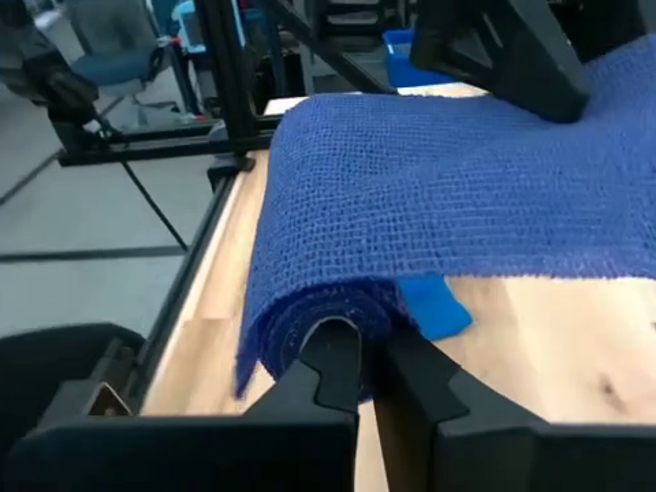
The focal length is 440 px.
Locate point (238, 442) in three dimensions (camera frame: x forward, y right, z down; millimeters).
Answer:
(34, -7, 15)

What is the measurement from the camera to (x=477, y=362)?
305 mm

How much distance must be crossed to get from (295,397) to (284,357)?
31mm

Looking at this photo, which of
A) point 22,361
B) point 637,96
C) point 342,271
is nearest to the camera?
point 342,271

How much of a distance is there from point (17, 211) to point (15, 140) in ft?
3.733

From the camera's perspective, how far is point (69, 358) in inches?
18.70

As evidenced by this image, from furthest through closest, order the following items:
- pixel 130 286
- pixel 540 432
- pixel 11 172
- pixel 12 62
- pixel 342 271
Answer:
pixel 11 172, pixel 130 286, pixel 12 62, pixel 342 271, pixel 540 432

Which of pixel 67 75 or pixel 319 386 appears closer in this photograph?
pixel 319 386

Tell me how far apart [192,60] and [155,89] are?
59.8 centimetres

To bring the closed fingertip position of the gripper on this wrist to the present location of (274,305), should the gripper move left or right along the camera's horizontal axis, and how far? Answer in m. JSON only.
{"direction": "left", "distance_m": 0.020}

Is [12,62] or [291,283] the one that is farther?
[12,62]

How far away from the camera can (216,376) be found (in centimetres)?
32.0

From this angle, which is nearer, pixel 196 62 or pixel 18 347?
pixel 18 347

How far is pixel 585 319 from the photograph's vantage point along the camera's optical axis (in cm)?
32.4

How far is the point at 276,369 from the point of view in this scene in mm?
93

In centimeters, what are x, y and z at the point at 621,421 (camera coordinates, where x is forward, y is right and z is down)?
(26.2, 17.5, 10.5)

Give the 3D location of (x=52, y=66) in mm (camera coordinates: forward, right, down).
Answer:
(547, -346, -226)

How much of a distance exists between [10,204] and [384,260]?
284.5 cm

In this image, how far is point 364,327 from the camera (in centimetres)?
9.2

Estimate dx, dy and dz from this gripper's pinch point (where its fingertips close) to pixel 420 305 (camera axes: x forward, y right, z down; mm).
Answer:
(240, 63, 28)

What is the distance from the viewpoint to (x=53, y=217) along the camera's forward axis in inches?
85.90

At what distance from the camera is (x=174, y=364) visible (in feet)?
1.094

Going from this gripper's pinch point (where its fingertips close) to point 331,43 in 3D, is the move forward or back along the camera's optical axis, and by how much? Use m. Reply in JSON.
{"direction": "forward", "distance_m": 0.091}

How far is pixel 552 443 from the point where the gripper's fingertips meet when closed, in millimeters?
74

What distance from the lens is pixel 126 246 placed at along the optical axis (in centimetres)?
190.7

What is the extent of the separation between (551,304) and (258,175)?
0.356 metres

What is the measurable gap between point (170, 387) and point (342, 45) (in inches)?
10.08
